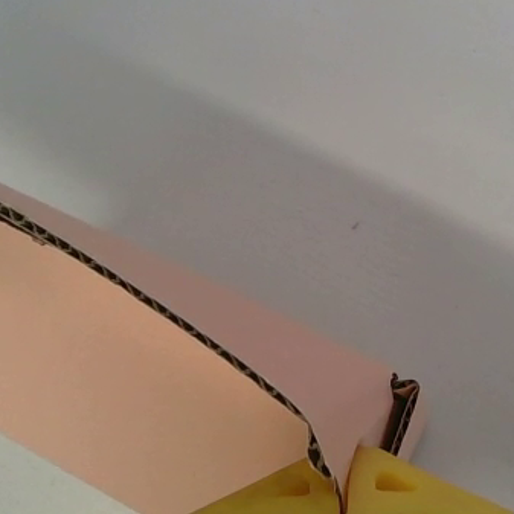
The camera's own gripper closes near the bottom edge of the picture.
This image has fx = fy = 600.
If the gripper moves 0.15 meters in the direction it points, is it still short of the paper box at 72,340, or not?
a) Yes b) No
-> b)
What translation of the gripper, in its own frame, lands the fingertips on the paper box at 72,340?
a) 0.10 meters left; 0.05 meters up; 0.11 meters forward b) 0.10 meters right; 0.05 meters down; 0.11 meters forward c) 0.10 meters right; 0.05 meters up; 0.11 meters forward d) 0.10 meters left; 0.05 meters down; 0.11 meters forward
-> d)
